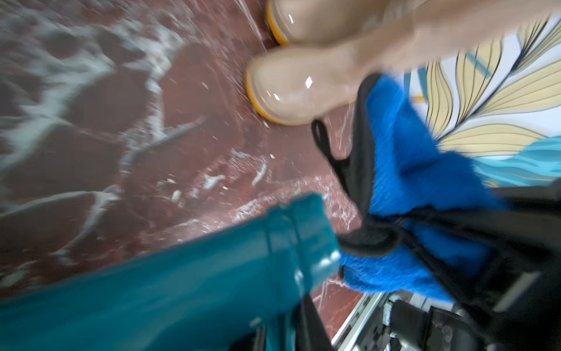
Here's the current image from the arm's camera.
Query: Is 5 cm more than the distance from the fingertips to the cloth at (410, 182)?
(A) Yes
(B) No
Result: (B)
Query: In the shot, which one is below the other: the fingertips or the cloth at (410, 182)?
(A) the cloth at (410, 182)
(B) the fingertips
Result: (B)
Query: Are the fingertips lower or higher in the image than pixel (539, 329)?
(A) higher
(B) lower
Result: (A)
